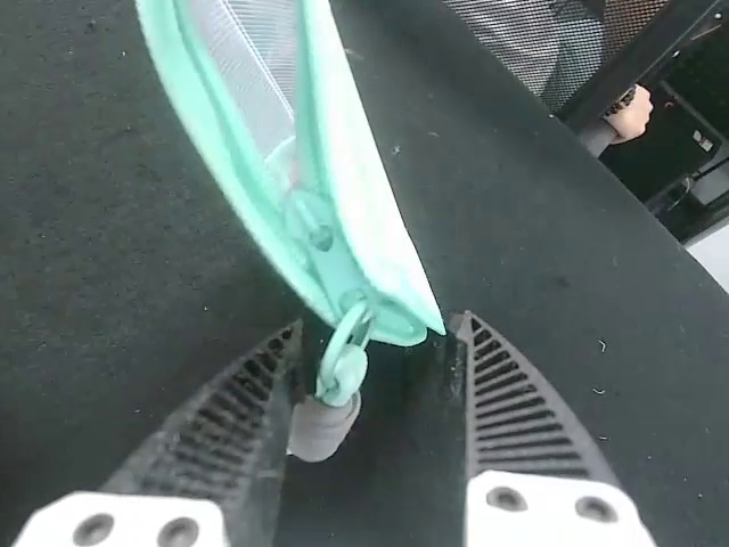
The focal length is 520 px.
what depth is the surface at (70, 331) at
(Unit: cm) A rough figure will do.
22 cm
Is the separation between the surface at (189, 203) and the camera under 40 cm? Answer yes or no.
yes
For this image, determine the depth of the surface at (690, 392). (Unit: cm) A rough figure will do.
35 cm
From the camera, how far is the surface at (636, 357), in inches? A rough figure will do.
14 in
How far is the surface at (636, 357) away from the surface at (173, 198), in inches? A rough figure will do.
12 in
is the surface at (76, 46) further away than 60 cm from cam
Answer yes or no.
no
